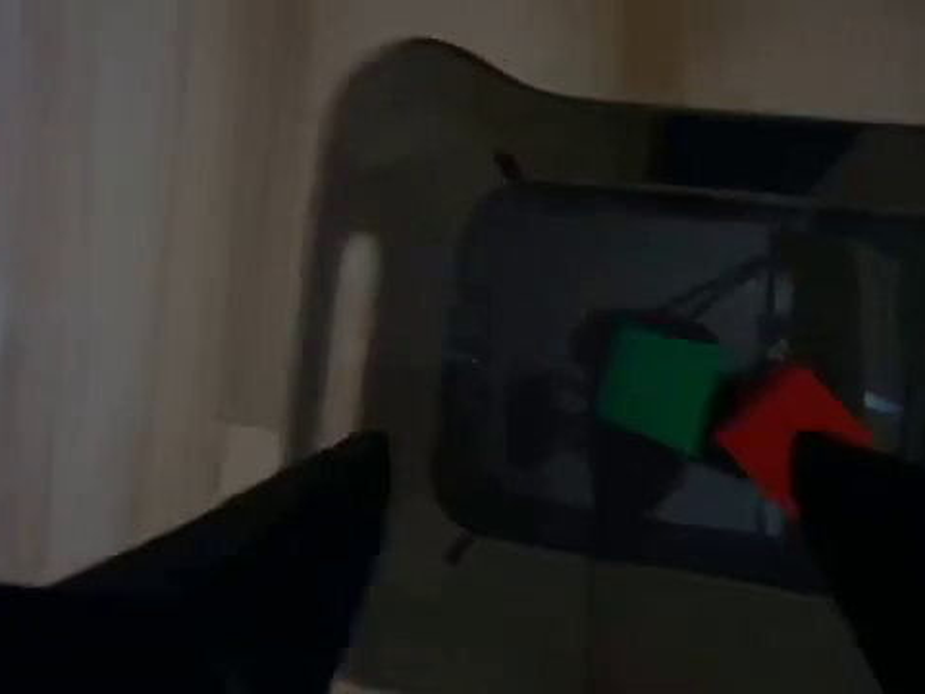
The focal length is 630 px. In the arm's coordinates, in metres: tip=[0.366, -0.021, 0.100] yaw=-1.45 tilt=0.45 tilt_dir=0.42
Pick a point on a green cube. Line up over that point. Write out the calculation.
Green cube: pixel (663, 369)
Spot straight below the gripper: (612, 434)
Gap right in the image ~ 0.016 m
Gap up in the image ~ 0.019 m
Image right, in the arm's axes = (cos(yaw), sin(yaw)) = (cos(-1.45), sin(-1.45)) = (0.121, -0.993)
Image up, in the arm's axes = (-sin(yaw), cos(yaw)) = (0.993, 0.121)
Move = gap right * image right + gap up * image up = 0.016 * (0.121, -0.993) + 0.019 * (0.993, 0.121) = (0.021, -0.014) m
New position = tip + move = (0.366, -0.021) + (0.021, -0.014) = (0.387, -0.035) m
Length of the move = sqrt(0.021**2 + (-0.014)**2) = 0.025 m
Lined up before moving (within 0.02 m)? 0.025 >= 0.02, so no
